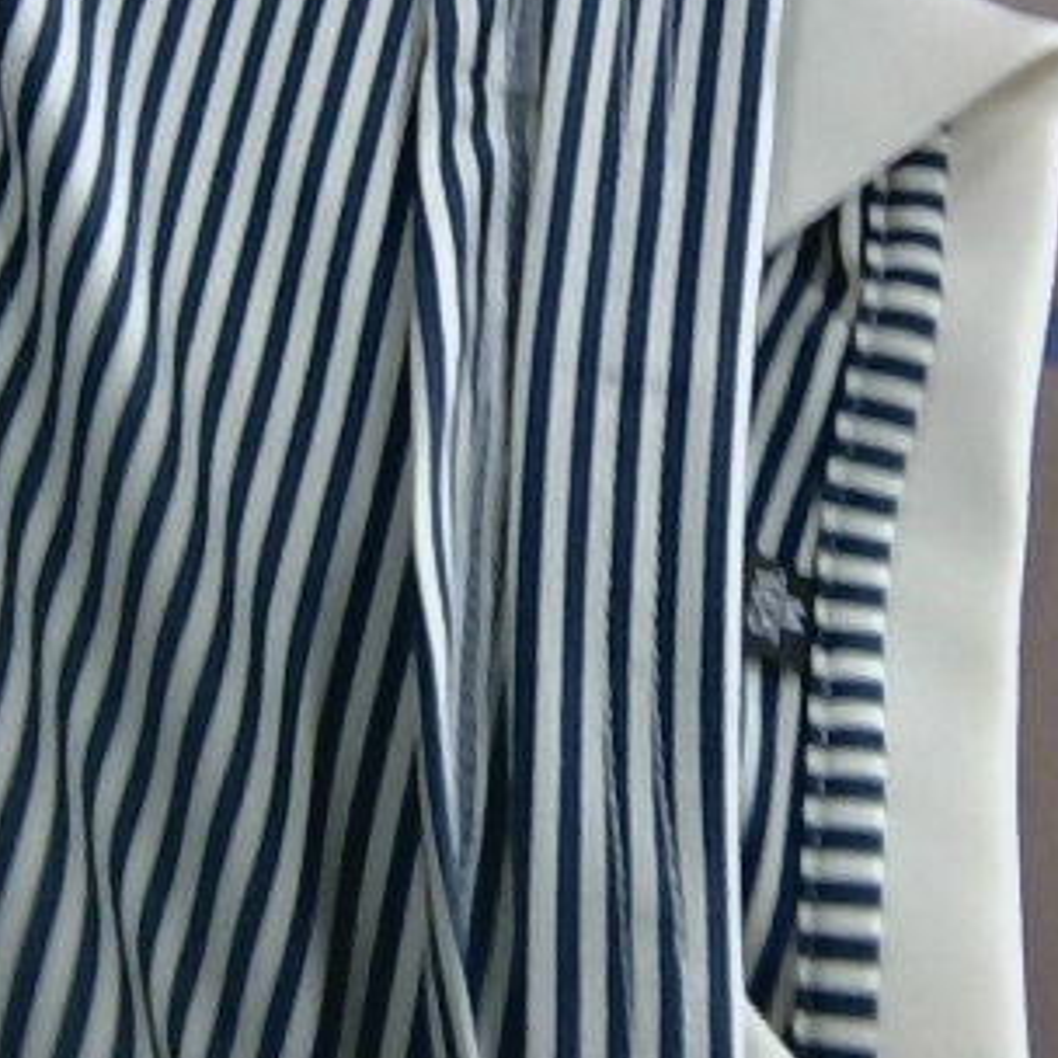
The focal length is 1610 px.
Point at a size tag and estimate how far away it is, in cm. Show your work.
Position in the image: (781, 621)
Endpoints: (777, 565), (777, 662)
Apparent size = 662 − 565 = 97 px
Physical size ≈ 1.3 cm
Depth = focal length × physical size ÷ apparent size = 1610 × 1.3 ÷ 97 = 21.6 cm
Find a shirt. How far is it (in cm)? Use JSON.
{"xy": [200, 245], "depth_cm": 21.4}
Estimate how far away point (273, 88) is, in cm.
22.3
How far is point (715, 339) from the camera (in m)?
0.216
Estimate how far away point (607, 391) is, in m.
0.213
